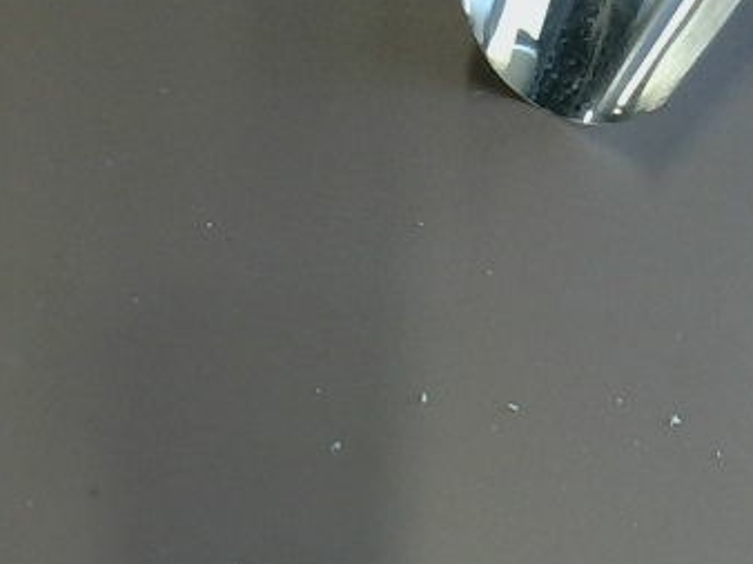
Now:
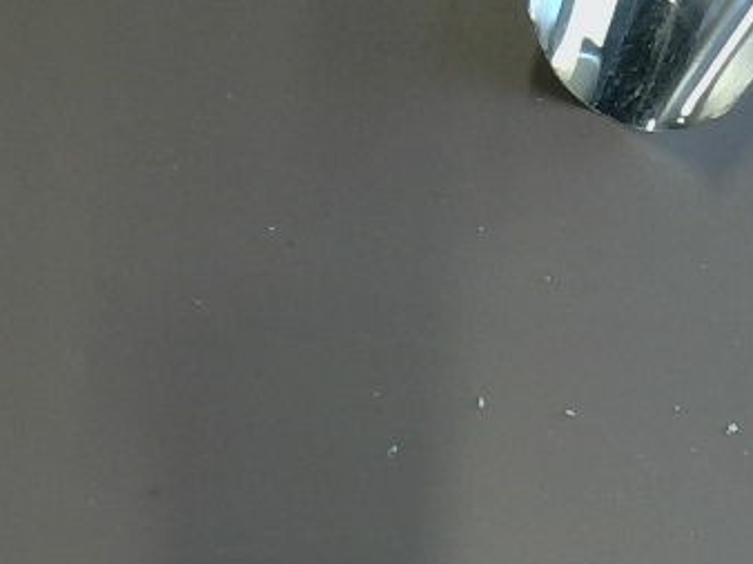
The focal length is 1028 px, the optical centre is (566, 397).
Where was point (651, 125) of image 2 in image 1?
[588, 118]
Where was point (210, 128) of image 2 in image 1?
[145, 124]
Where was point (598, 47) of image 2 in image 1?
[534, 40]
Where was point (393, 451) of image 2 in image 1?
[335, 448]
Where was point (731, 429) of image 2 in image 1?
[674, 421]
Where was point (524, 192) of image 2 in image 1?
[463, 186]
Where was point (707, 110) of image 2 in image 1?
[643, 102]
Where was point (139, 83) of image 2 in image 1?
[71, 79]
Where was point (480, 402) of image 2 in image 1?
[422, 397]
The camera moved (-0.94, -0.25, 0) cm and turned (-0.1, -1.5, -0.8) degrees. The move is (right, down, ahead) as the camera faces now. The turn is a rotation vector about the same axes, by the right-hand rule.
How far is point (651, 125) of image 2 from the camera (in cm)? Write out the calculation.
In image 1: (588, 118)
Lens distortion: small
Corrected for the turn = (588, 118) rotated by (0.1, 1.5, 0.8) degrees = (619, 116)
Shift in x = 619 - 651 = -32 px
Pixels from centre = 619 - 566 = 53 px
Depth = (focal length * move right - pixels from centre * move ahead) / shift = (1028 * (-0.94) - 53 * 0) / (-32) = (-966.32 - 0) / (-32) = -966.32 / (-32) = 30.2 cm
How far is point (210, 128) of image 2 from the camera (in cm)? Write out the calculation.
In image 1: (145, 124)
Lens distortion: small
Corrected for the turn = (145, 124) rotated by (0.1, 1.5, 0.8) degrees = (180, 119)
Shift in x = 180 - 210 = -30 px
Pixels from centre = 180 - 566 = -386 px
Depth = (focal length * move right - pixels from centre * move ahead) / shift = (1028 * (-0.94) - (-386) * 0) / (-30) = (-966.32 - 0) / (-30) = -966.32 / (-30) = 32.2 cm
